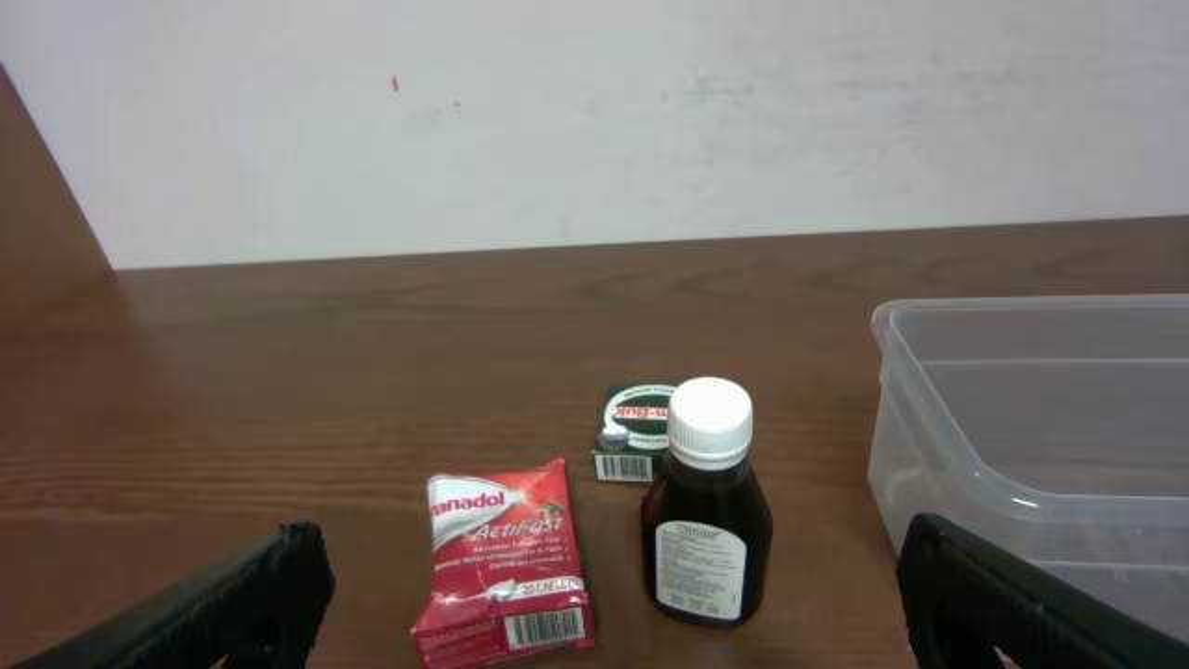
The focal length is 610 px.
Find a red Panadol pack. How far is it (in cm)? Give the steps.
Position in the image: (506, 612)
Edges: (435, 572), (577, 552)
Span in the image = sqrt((577 - 435)**2 + (572 - 552)**2) = 143 px
Physical span ~ 5.9 cm
Distance from the camera = focal length * physical span / span in the image = 610 * 5.9 / 143 = 25.2 cm
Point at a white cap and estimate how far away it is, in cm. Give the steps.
Position in the image: (712, 402)
Edges: (709, 378), (709, 469)
Span in the image = 469 - 378 = 91 px
Physical span ~ 3.3 cm
Distance from the camera = focal length * physical span / span in the image = 610 * 3.3 / 91 = 22.1 cm
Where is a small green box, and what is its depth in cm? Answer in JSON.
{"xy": [628, 452], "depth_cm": 32.5}
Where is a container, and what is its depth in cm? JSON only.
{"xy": [1030, 446], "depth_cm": 32.4}
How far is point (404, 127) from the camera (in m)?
0.564
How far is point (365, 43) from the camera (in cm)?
52.7
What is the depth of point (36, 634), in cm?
27.6
